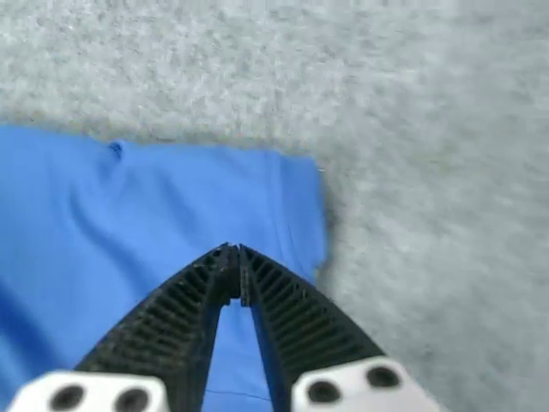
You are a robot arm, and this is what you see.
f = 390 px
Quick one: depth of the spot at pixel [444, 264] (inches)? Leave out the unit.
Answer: 8.1
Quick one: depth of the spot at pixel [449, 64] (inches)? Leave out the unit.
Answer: 7.4
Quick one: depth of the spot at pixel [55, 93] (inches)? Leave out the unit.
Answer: 7.8
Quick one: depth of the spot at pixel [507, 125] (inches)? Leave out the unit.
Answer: 7.6
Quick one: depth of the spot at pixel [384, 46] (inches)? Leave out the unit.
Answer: 7.4
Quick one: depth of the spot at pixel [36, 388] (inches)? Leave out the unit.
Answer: 2.8
